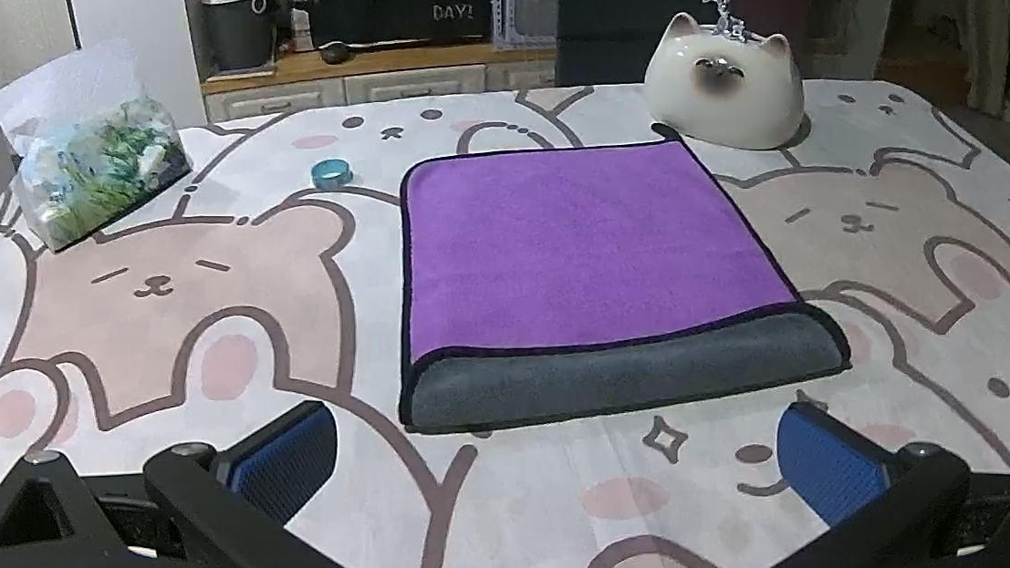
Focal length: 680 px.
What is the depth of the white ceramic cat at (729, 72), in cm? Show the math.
Real span ≈ 17.1 cm
Edge pixels: (663, 38), (804, 110)
Span in the image = √((804 - 663)² + (110 - 38)²) = 158 px
Depth = focal length · real span / span in the image = 680 · 17.1 / 158 = 73.6 cm
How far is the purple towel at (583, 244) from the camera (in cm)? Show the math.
Real span ≈ 29.1 cm
Edge pixels: (408, 265), (748, 225)
Span in the image = √((748 - 408)² + (265 - 225)²) = 342 px
Depth = focal length · real span / span in the image = 680 · 29.1 / 342 = 57.9 cm
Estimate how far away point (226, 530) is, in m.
0.073
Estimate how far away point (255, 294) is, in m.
0.497
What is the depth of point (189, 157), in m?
0.669
